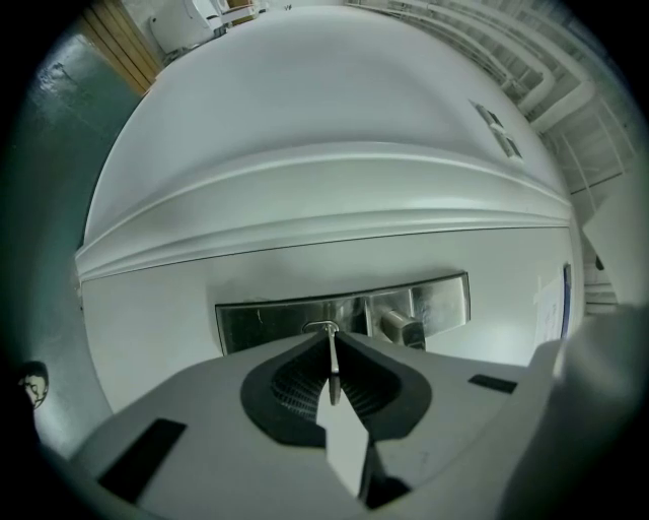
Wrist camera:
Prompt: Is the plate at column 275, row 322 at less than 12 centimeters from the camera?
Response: no

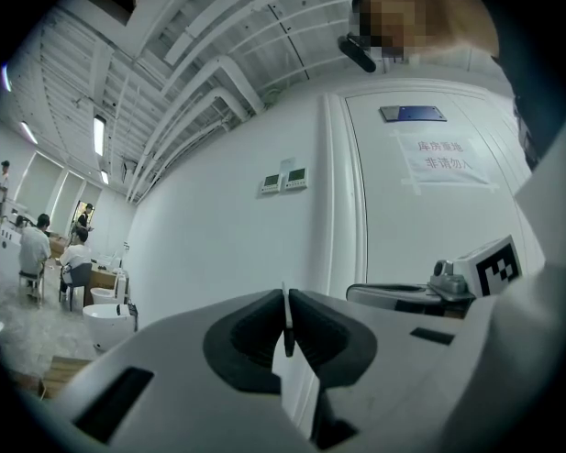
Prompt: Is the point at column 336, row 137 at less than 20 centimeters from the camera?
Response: no

